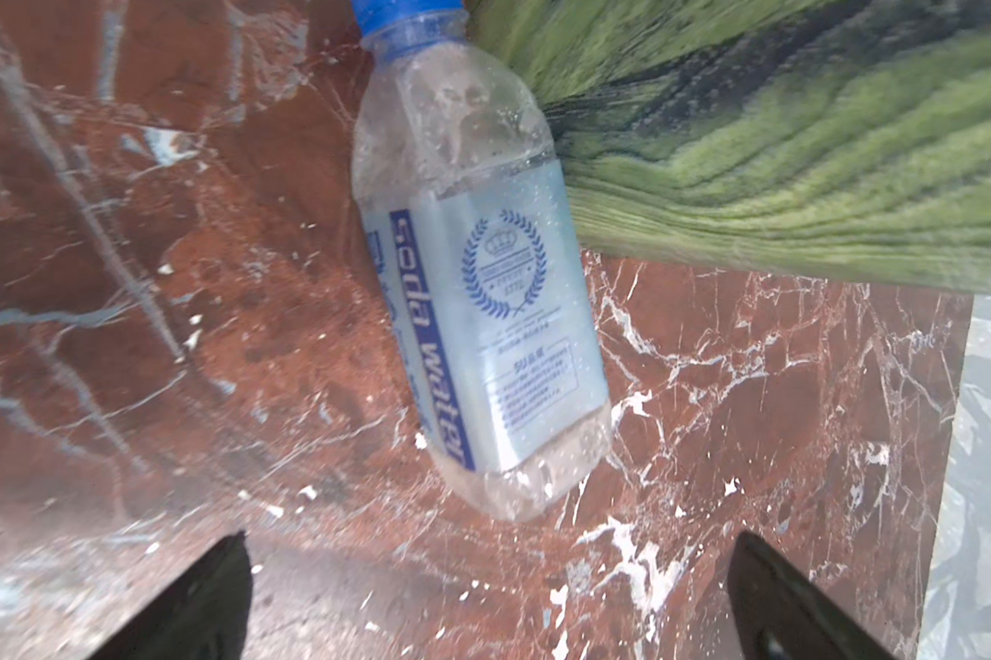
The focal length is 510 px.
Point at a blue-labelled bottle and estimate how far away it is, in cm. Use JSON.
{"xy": [457, 171], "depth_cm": 13.5}
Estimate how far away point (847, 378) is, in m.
0.397
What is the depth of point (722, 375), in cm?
30.3
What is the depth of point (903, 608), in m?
0.483
